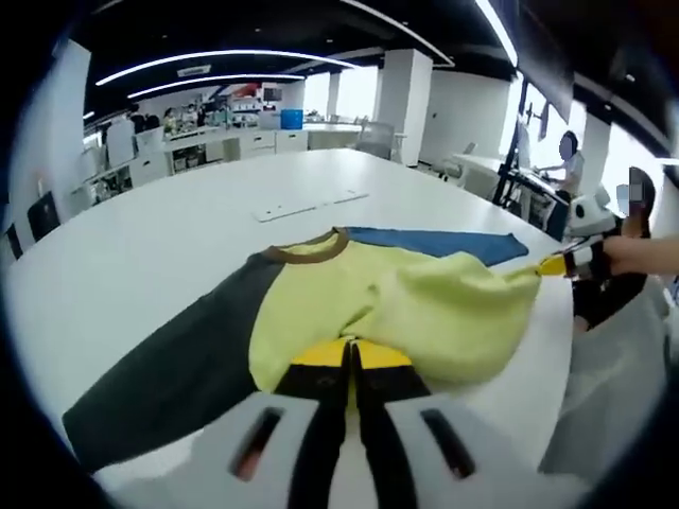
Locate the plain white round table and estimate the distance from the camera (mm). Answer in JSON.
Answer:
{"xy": [159, 244], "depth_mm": 316}

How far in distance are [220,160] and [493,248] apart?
494.1cm

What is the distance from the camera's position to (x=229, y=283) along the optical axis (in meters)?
0.264

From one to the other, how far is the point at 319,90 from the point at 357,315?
750.1cm

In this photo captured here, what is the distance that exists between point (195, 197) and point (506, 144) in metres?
5.140

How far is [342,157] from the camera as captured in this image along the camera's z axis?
3.162 feet

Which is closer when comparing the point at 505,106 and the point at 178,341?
the point at 178,341

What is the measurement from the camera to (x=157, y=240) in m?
0.325

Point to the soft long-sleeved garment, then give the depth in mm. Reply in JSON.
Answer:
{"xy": [349, 301], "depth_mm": 266}

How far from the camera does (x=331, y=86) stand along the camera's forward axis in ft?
18.579

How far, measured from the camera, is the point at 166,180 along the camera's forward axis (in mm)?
629

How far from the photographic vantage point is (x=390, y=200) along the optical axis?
567 millimetres

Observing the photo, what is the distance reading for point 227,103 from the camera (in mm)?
4327

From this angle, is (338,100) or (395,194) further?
(338,100)

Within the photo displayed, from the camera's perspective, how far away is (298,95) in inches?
232.72

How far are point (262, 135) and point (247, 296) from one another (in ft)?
7.462

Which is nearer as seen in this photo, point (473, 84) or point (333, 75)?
point (473, 84)

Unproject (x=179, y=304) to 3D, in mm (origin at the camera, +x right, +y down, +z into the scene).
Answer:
(-219, 72, 222)

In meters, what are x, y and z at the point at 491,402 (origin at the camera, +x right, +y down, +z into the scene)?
(0.150, 0.162, 0.157)
